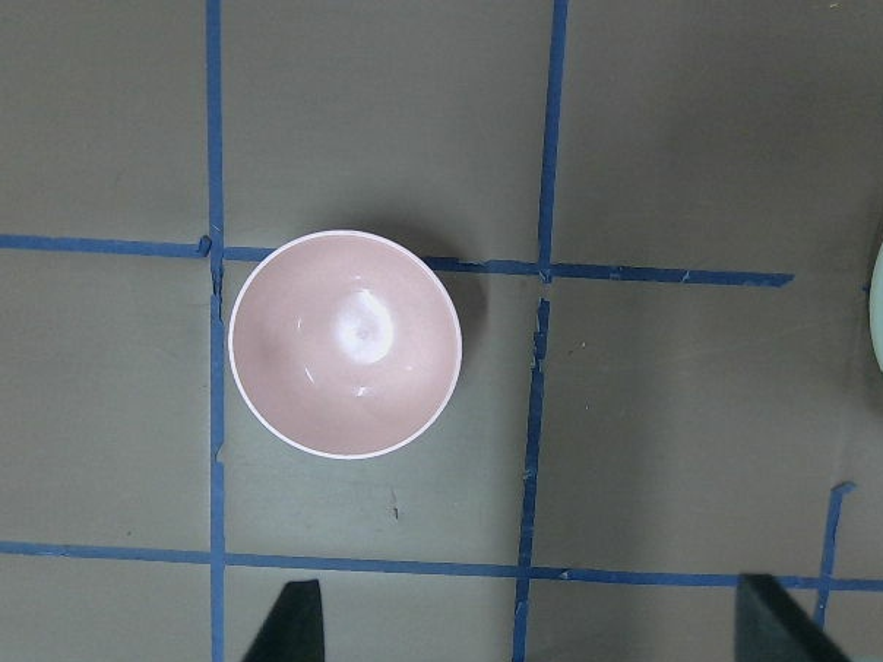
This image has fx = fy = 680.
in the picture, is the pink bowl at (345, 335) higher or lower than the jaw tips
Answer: higher
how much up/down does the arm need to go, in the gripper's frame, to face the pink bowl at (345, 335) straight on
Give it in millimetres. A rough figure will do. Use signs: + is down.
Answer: -35
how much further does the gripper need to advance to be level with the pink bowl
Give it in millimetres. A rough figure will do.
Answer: 341
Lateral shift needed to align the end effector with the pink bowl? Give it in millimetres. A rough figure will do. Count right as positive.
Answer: -105
